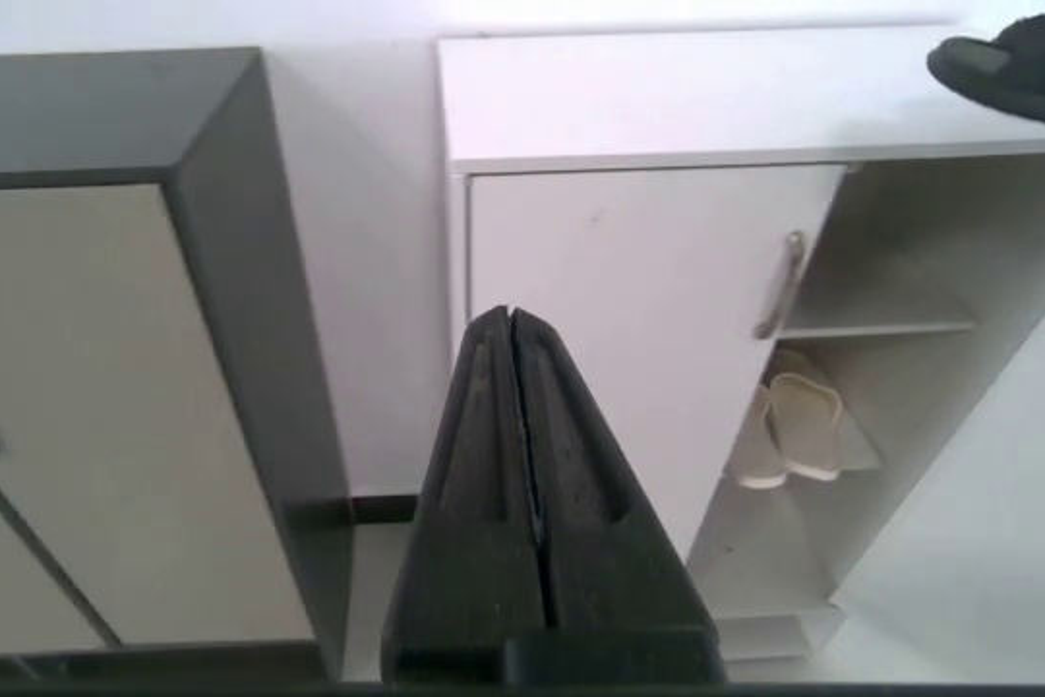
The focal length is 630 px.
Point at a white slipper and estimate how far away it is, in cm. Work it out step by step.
Position in the image: (806, 403)
Edge pixels: (771, 416), (840, 416)
Size in the image = 840 - 771 = 69 px
Real size: about 8.2 cm
Distance = focal length * real size / size in the image = 630 * 8.2 / 69 = 74.9 cm
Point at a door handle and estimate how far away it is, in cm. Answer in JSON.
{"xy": [773, 322], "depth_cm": 49.5}
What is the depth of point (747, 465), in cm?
69.3
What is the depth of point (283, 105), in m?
0.634
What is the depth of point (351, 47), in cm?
60.3
